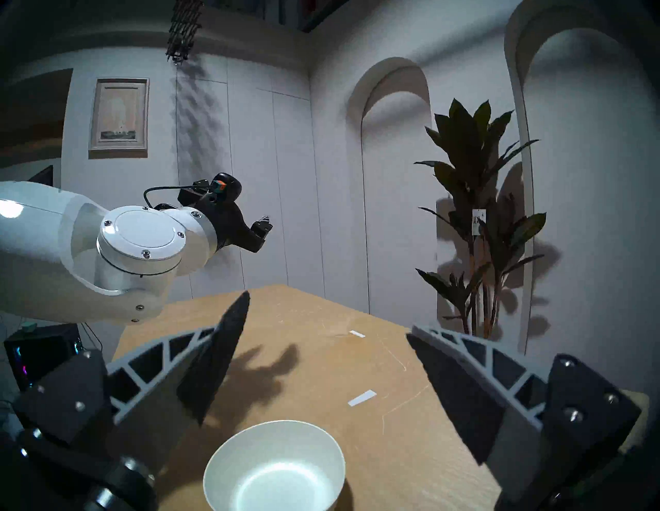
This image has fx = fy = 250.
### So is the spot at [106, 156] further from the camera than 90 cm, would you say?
yes

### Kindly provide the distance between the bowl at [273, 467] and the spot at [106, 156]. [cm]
207 cm

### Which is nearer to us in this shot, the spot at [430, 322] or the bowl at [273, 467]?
the bowl at [273, 467]

